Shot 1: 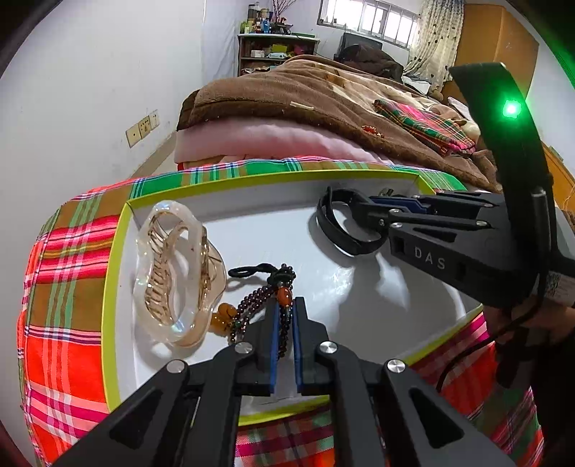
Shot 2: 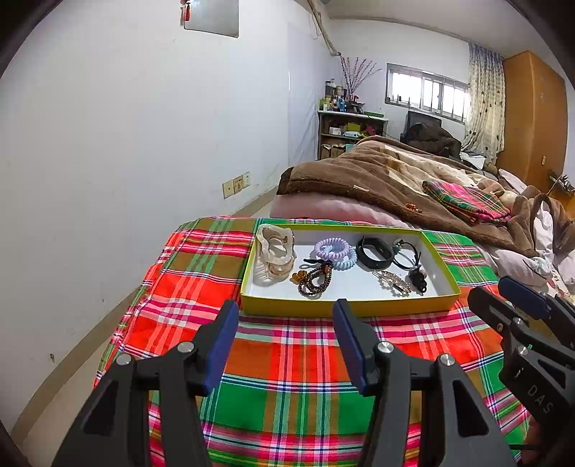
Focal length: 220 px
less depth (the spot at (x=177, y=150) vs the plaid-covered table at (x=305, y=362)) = The plaid-covered table at (x=305, y=362)
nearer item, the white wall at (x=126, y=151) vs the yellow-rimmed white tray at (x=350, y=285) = The yellow-rimmed white tray
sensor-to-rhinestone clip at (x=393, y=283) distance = 278 millimeters
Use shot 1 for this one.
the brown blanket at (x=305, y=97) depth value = 354 millimeters
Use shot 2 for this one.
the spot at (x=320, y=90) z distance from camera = 1935 millimeters
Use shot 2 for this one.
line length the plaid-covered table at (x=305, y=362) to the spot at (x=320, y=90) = 2536 millimeters
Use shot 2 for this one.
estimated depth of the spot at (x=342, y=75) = 1954 millimeters
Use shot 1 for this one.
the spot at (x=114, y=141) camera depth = 648 millimeters
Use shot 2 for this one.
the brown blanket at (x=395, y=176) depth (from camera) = 685 millimeters
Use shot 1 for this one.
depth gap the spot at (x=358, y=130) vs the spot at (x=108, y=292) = 241 millimeters
